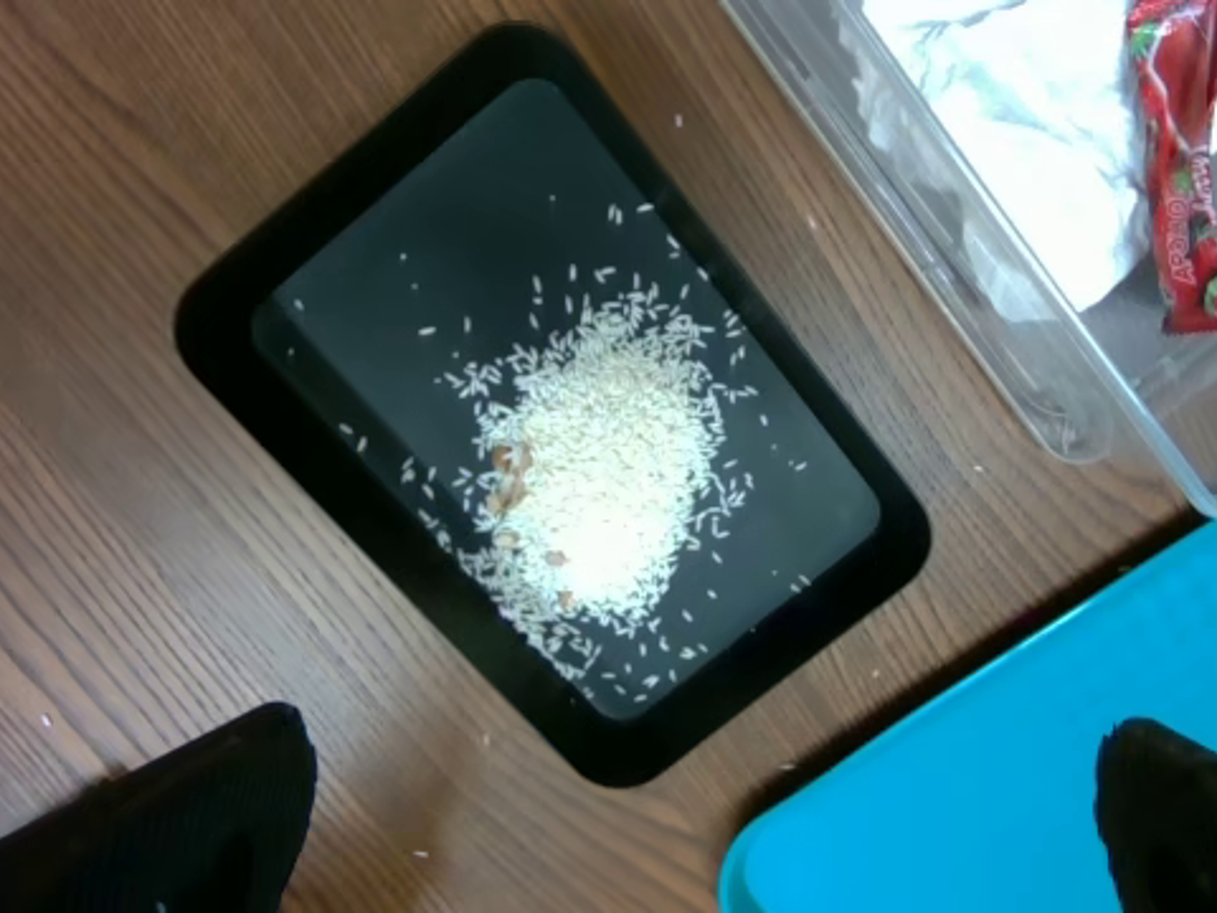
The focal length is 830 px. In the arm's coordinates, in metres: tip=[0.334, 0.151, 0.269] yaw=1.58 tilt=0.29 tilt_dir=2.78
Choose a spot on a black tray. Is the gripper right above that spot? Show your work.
Black tray: pixel (462, 204)
Going straight down, the gripper lands at: (643, 417)
Gap right in the image ≈ -0.075 m
Gap up in the image ≈ 0.090 m
Image right, in the arm's axes = (cos(yaw), sin(yaw)) = (cos(1.58), sin(1.58)) = (-0.009, 1.000)
Image up, in the arm's axes = (-sin(yaw), cos(yaw)) = (-1.000, -0.009)
Move = gap right × image right + gap up × image up = -0.075 × (-0.009, 1.000) + 0.090 × (-1.000, -0.009) = (-0.089, -0.076) m
Goal = tip + move = (0.334, 0.151) + (-0.089, -0.076) = (0.245, 0.075) m
Distance to move = √((-0.089)² + (-0.076)²) = 0.117 m
Lined up (within 0.02 m)? 0.117 ≥ 0.02, so no
